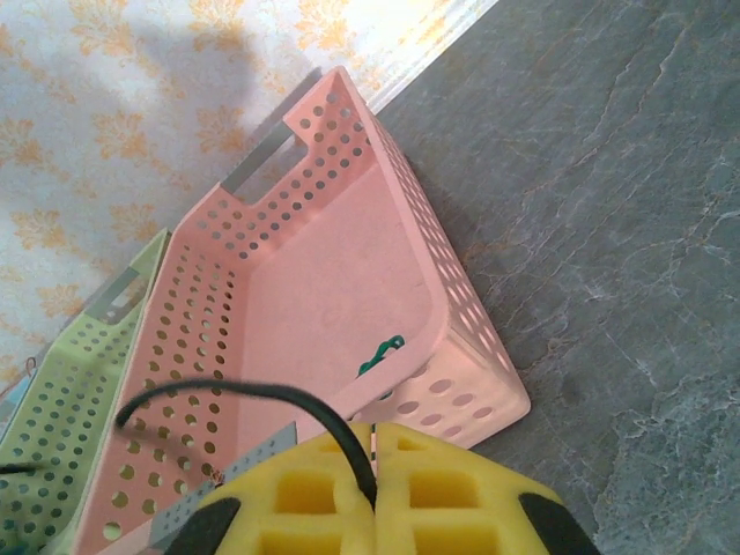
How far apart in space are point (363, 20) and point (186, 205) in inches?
10.28

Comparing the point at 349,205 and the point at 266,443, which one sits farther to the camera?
the point at 349,205

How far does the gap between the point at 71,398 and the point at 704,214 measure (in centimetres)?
55.4

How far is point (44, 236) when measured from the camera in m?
0.47

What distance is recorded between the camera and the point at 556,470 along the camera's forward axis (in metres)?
0.17

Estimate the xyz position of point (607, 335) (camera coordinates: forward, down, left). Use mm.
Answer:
(183, 25, -95)

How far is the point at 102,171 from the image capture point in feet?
1.47

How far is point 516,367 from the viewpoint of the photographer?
20.3cm

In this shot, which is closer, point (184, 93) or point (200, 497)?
point (200, 497)

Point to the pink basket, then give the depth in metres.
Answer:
[301,289], 0.361 metres

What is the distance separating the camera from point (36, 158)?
430 millimetres

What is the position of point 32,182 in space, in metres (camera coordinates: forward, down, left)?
(0.441, -0.090, 0.337)

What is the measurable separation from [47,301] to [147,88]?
285mm

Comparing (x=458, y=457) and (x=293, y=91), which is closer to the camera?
(x=458, y=457)

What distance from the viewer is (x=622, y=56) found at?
0.882ft

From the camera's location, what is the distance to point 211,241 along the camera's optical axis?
413 mm

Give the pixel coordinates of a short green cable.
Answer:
(379,353)

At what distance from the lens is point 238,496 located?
65mm

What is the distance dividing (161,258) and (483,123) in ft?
0.95
